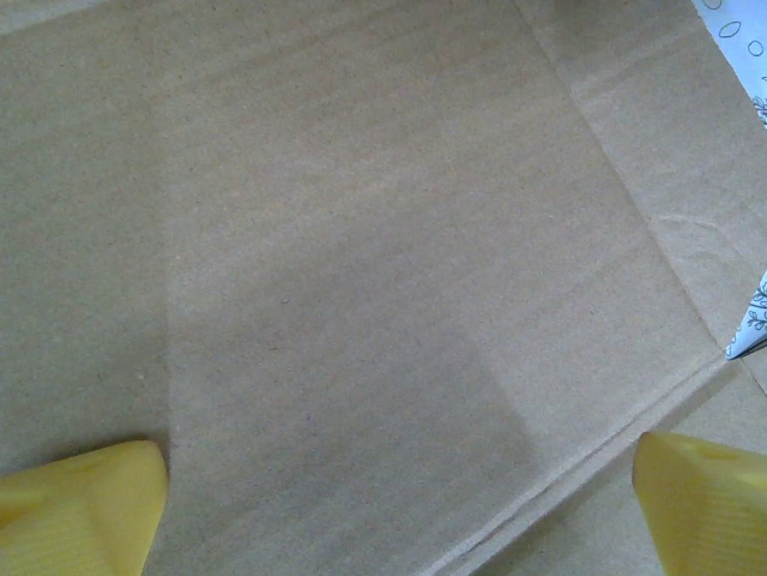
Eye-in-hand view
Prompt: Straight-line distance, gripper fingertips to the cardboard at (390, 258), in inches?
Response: About 1.9 in from the cardboard at (390, 258).

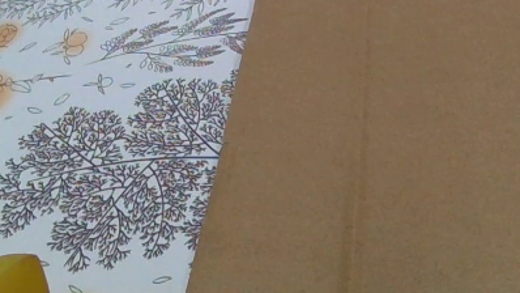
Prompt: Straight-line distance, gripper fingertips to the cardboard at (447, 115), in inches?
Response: About 4.7 in from the cardboard at (447, 115).

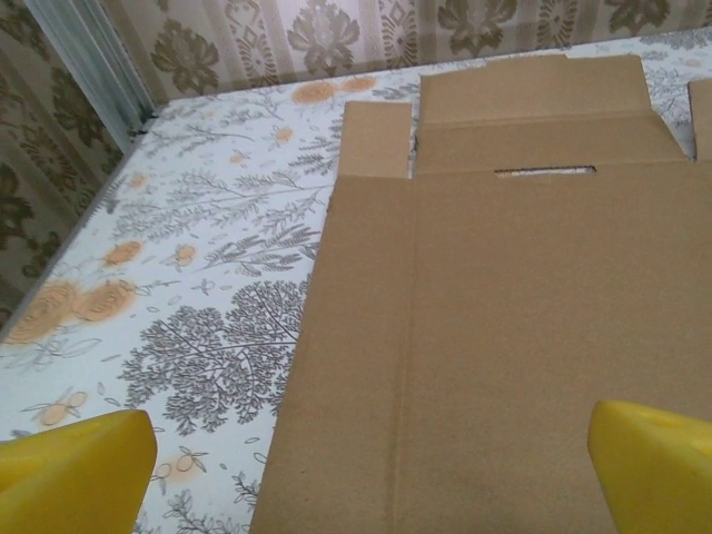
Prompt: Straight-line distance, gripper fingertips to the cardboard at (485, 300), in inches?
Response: About 5.1 in from the cardboard at (485, 300).

